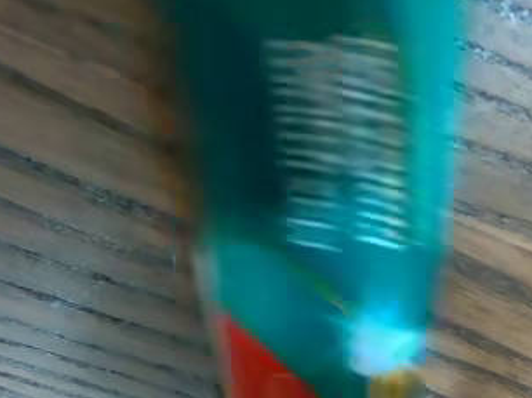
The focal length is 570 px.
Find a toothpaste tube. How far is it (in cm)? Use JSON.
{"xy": [317, 61], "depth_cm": 6.1}
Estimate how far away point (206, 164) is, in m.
0.067
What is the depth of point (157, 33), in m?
0.061
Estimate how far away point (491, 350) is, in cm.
8.6
